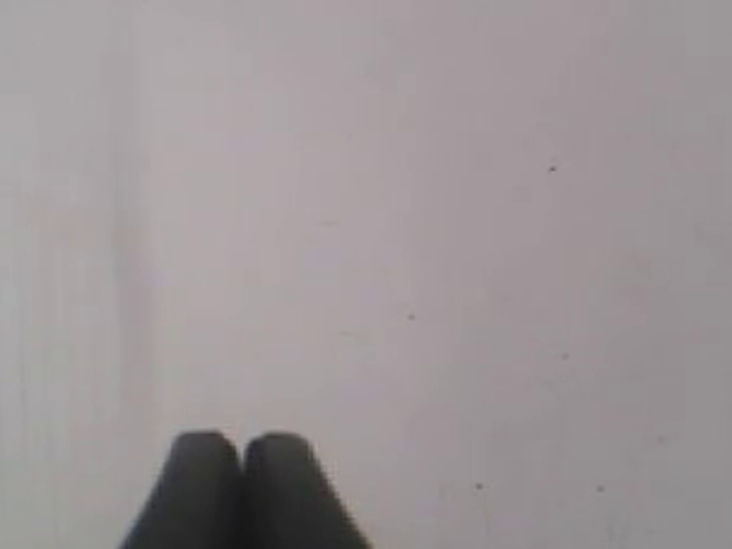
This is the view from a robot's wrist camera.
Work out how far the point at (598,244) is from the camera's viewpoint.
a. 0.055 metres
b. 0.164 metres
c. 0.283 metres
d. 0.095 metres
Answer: c
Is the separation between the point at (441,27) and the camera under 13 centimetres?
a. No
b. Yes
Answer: a
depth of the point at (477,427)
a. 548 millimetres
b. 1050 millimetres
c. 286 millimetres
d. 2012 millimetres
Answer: c
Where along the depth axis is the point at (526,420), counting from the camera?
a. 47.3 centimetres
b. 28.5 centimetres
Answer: b
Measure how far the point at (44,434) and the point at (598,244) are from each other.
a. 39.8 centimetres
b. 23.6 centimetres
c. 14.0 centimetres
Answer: c
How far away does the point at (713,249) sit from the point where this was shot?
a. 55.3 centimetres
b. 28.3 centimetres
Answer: b
